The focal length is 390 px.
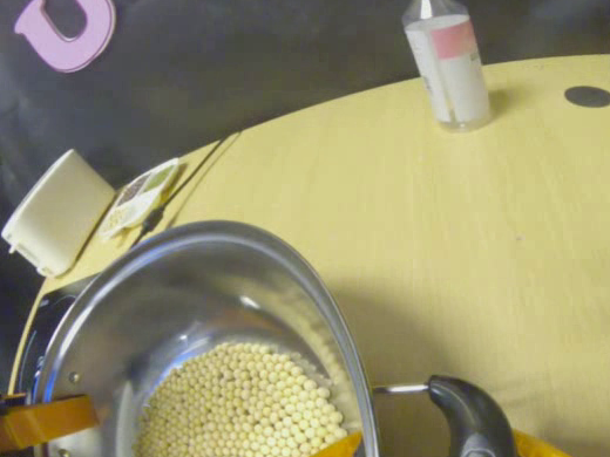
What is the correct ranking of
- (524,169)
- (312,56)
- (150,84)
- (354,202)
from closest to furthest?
(524,169), (354,202), (312,56), (150,84)

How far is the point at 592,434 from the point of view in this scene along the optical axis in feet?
0.41

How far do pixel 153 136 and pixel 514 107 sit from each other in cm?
59.9

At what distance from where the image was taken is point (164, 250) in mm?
237

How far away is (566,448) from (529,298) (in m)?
0.11

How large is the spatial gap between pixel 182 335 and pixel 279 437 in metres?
0.12

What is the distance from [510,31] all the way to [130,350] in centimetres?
57.5

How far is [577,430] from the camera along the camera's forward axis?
133 millimetres

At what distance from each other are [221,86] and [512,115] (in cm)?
43.3

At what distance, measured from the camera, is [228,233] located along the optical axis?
0.21 metres

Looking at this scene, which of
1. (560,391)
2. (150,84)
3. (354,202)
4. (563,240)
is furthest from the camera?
(150,84)

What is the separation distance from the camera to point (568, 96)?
0.32m

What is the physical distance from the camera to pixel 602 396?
137 mm

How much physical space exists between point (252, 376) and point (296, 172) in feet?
0.92

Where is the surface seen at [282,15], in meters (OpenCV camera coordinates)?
(-0.061, -0.328, 0.446)

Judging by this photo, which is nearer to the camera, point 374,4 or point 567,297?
point 567,297

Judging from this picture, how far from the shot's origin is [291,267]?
171mm

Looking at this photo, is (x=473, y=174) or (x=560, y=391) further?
(x=473, y=174)

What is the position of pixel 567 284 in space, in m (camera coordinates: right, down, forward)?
(0.164, 0.037, 0.194)

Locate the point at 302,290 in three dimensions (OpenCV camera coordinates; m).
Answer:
(-0.002, 0.031, 0.171)

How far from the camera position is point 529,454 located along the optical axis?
86 millimetres

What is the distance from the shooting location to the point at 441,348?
0.21 m

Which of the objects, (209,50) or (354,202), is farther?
(209,50)
